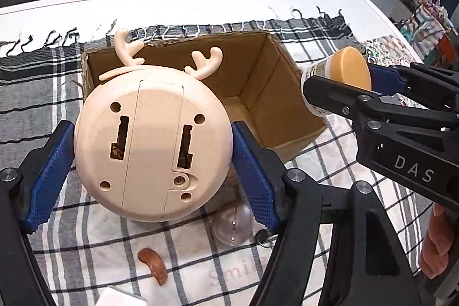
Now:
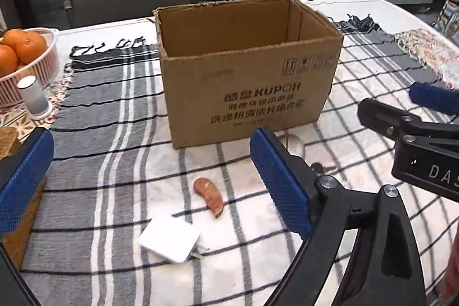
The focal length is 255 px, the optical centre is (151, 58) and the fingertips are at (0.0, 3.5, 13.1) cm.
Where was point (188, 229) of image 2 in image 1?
[136, 302]
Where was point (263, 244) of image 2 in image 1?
[204, 305]
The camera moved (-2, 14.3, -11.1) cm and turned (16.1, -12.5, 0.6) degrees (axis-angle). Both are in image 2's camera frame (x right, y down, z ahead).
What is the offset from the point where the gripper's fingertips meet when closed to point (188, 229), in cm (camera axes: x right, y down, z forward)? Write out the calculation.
In image 1: (136, 302)
Lens distortion: too large to triangulate
Estimated depth ~ 21.4 cm
Right of the camera ~ 3.7 cm
Down from the camera ~ 17.2 cm
From the fingertips = (right, down, depth) - fingertips = (3.7, 17.2, 21.4) - (0.0, 3.5, 13.1) = (3.7, 13.7, 8.3) cm
Is that point where the fingertips would close? no
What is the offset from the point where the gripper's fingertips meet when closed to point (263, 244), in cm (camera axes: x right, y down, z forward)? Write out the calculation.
In image 1: (204, 305)
Lens distortion: too large to triangulate
Estimated depth ~ 19.7 cm
Right of the camera ~ 11.8 cm
Down from the camera ~ 19.6 cm
From the fingertips = (right, down, depth) - fingertips = (11.8, 19.6, 19.7) - (0.0, 3.5, 13.1) = (11.8, 16.1, 6.6) cm
Is that point where the fingertips would close? no
